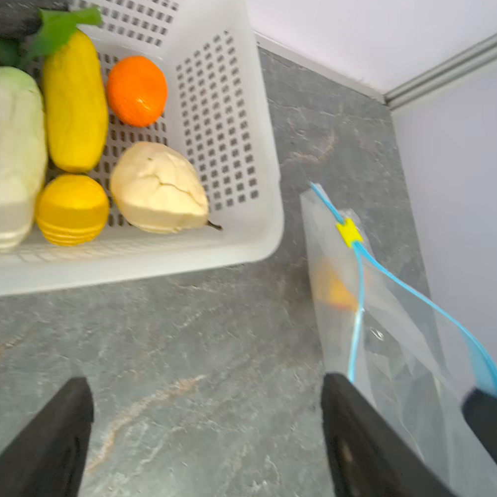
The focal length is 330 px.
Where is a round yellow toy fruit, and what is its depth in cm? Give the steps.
Position in the image: (71, 214)
Edge pixels: (35, 210), (108, 210)
Span in pixels = 108 - 35 = 73 px
Physical span ~ 5.1 cm
Distance from the camera = focal length * physical span / span in pixels = 330 * 5.1 / 73 = 23.1 cm
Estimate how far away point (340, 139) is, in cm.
56.1
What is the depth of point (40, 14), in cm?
26.2
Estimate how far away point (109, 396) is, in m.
0.275
